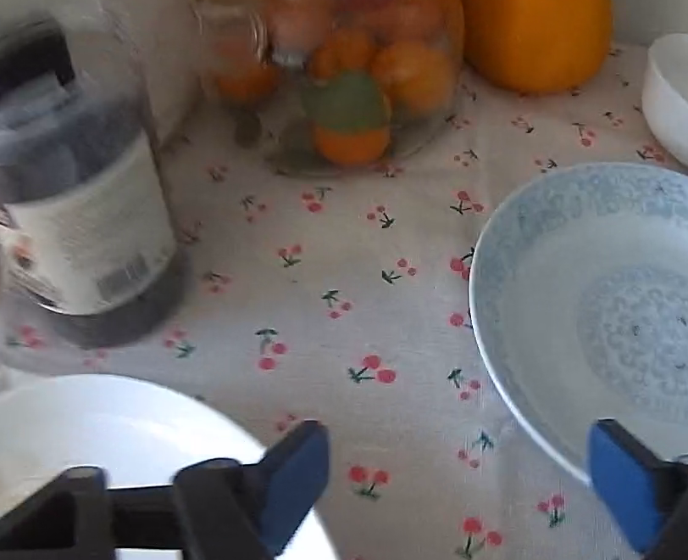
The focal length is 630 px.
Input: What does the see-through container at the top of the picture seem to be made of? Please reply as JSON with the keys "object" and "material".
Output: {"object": "see-through container", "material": "clear glass or plastic"}
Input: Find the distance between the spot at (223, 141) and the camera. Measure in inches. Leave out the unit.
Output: 12.5
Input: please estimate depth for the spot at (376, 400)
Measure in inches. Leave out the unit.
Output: 9.0
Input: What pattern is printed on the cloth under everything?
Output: Small pinkish-red cherries with green leaves
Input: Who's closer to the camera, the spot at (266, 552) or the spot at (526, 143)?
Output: spot at (266, 552)
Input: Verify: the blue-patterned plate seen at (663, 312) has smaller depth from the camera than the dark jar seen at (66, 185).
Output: nope
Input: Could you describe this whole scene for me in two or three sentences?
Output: A cloth-covered table holds several pale dishes, a labelled jar with dark contents, and a clear container with orange fruit in it. Another large orange, rounded object sits at the back. Two dark gripper fingers with blue pads reach in from the bottom of the view.
